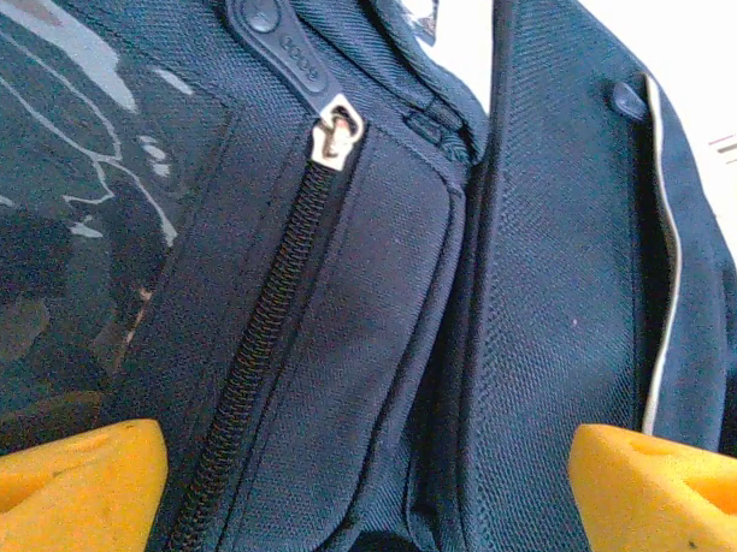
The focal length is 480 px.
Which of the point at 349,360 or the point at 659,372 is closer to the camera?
the point at 349,360

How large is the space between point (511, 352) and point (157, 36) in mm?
124

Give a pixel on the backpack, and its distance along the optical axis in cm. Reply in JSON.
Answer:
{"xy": [555, 223], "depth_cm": 17.7}

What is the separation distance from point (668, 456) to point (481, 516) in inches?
2.46

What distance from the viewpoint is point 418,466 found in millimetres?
134

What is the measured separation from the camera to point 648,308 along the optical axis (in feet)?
0.66

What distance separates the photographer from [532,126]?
18.0 centimetres

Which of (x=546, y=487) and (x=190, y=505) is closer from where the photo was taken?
(x=190, y=505)

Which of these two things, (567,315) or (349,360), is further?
(567,315)

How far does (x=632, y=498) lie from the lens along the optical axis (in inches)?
2.96

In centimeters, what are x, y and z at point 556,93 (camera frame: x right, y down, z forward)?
(7.8, -7.5, 19.6)

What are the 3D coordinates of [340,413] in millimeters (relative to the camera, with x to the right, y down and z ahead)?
(-7, 34, 119)

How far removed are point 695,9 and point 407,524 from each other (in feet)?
1.60

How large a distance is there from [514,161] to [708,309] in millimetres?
134

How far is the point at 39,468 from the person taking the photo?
0.232 ft

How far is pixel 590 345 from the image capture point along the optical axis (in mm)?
170

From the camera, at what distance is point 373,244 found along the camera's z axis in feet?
0.42

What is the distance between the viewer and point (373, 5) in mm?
133
